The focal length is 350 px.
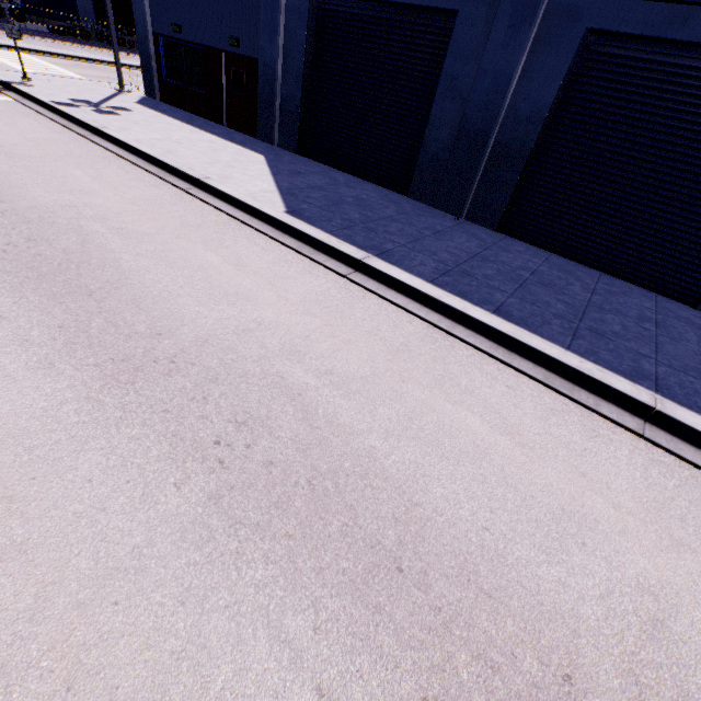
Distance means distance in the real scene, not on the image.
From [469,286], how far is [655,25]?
636 cm

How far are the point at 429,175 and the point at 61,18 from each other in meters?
45.3

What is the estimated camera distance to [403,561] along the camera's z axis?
2.83 meters

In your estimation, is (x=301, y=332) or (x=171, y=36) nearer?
(x=301, y=332)

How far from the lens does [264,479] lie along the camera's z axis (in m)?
3.15

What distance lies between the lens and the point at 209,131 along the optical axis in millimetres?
13188

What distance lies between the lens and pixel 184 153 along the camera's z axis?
10125 millimetres

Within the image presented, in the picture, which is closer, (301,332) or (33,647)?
(33,647)

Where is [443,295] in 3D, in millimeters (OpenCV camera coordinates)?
(1610, -962, 6098)

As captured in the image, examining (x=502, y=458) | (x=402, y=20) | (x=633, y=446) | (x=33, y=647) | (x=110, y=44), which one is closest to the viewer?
(x=33, y=647)

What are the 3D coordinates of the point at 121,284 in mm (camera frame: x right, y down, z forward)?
(-3302, -953, 5043)

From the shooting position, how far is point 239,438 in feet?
11.3

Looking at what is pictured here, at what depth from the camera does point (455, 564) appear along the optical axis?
2.89 meters

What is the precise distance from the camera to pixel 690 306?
8.46m

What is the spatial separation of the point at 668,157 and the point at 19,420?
472 inches

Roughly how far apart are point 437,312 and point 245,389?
11.7ft

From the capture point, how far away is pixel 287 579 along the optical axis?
2578mm

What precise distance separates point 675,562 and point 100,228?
906 centimetres

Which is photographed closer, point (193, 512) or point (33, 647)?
point (33, 647)

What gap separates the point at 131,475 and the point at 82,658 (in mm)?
1196

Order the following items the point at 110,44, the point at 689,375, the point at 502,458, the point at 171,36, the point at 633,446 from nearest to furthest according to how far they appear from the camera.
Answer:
the point at 502,458
the point at 633,446
the point at 689,375
the point at 171,36
the point at 110,44

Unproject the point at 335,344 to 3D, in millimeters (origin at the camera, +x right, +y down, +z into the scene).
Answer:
(-207, -84, 4898)

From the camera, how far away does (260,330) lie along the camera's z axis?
482 cm
